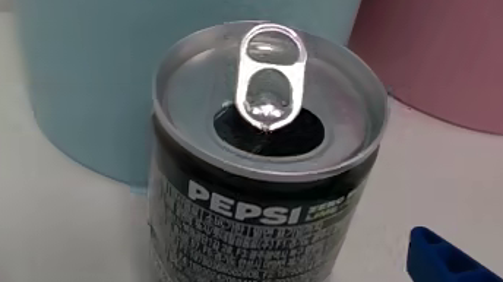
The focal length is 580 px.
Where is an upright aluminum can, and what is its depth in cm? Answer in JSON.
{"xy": [268, 203], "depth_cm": 11.4}
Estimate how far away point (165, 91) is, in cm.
12.6
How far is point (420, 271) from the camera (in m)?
0.146
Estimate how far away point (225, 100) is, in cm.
12.3
